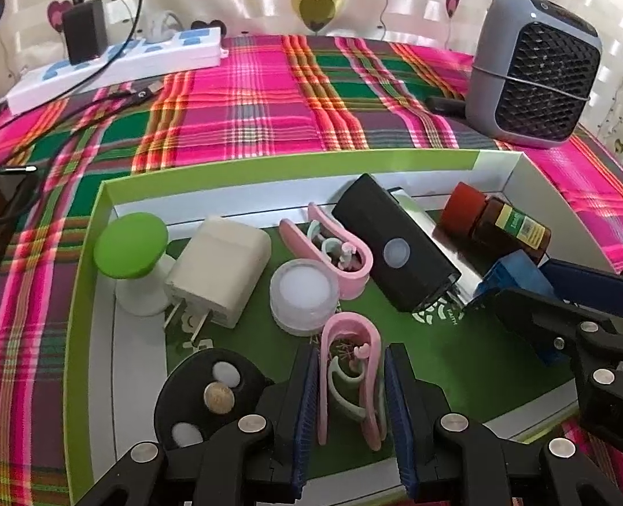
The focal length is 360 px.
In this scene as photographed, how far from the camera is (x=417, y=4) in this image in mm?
379

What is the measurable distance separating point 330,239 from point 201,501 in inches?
4.76

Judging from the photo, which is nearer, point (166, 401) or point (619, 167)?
point (166, 401)

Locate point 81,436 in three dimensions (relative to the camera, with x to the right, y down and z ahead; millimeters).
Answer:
(-74, 56, 84)

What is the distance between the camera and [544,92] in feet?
0.71

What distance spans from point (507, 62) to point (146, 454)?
0.29 metres

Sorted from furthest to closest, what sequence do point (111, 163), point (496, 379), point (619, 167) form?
point (619, 167) > point (111, 163) > point (496, 379)

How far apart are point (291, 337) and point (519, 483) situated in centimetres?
10.1

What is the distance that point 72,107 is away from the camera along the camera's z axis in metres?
0.27

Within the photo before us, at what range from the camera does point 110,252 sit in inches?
4.90

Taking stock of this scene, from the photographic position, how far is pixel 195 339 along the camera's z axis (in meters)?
0.14

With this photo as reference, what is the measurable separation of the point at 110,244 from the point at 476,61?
271mm

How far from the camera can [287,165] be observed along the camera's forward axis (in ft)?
0.54

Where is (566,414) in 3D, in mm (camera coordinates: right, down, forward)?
(88, 57, 91)

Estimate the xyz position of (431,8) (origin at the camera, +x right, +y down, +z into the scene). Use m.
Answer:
(0.155, -0.338, 0.386)

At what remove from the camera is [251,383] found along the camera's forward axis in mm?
111

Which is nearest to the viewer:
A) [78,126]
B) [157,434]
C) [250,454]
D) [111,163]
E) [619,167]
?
[250,454]

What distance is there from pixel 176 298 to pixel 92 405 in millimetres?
56

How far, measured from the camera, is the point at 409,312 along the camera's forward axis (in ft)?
0.49

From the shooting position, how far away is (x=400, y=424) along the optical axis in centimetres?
7.7

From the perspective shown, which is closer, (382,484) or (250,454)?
(250,454)

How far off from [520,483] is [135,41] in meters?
0.46

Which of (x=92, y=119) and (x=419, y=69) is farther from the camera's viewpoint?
(x=419, y=69)
